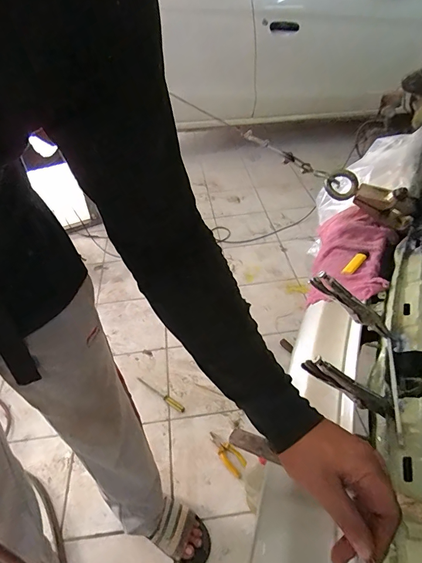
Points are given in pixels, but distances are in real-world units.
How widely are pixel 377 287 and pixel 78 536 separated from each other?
101.6cm

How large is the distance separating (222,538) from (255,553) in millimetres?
653

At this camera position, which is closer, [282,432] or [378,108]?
[282,432]

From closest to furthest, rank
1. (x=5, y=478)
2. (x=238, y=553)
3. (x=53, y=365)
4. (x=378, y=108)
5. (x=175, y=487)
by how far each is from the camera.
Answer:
(x=53, y=365) → (x=5, y=478) → (x=238, y=553) → (x=175, y=487) → (x=378, y=108)

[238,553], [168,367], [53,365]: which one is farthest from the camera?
[168,367]

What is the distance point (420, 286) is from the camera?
2.174 ft

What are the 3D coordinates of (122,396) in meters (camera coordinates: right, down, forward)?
(-0.176, 0.229, 0.753)

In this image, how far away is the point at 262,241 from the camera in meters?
2.062

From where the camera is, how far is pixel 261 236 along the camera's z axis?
212.6 centimetres

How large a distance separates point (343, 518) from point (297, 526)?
0.137m

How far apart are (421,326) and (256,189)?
2005mm

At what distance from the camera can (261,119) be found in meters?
2.594

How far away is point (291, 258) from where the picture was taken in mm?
1870

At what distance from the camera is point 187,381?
1389 millimetres

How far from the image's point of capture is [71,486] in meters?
1.120

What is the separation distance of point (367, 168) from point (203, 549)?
1.059 metres

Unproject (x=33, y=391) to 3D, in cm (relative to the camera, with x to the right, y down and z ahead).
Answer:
(-29.1, 18.0, 61.8)

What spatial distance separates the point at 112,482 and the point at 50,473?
1.438ft

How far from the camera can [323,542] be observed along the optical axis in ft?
1.370

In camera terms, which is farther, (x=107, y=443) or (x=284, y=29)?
(x=284, y=29)

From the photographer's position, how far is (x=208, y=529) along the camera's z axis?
40.47 inches

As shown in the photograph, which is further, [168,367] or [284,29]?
[284,29]

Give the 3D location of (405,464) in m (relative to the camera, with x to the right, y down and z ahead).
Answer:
(0.231, 0.217, 0.449)
